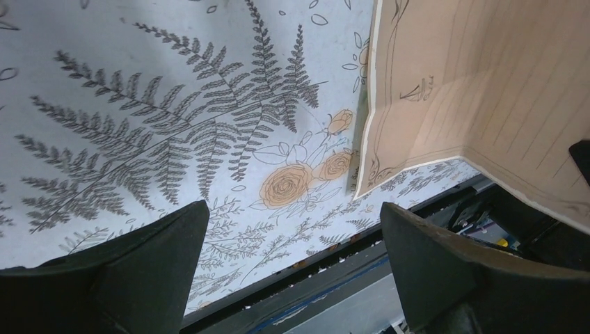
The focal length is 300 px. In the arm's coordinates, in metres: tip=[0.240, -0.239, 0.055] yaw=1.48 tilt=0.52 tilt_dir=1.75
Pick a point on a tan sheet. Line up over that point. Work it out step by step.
Tan sheet: at (480, 62)
Going straight down, the gripper lands at: (256, 157)
Error right in the picture ≈ 0.182 m
Error up in the picture ≈ 0.025 m
Picture right, in the arm's axes = (cos(yaw), sin(yaw)) = (cos(1.48), sin(1.48)) = (0.091, 0.996)
Picture up, in the arm's axes = (-sin(yaw), cos(yaw)) = (-0.996, 0.091)
Move = error right × picture right + error up × picture up = 0.182 × (0.091, 0.996) + 0.025 × (-0.996, 0.091) = (-0.008, 0.184) m
Goal = tip + move = (0.240, -0.239) + (-0.008, 0.184) = (0.232, -0.055) m
Length of the move = √((-0.008)² + 0.184²) = 0.184 m
Lined up before moving (within 0.02 m)? 0.184 ≥ 0.02, so no
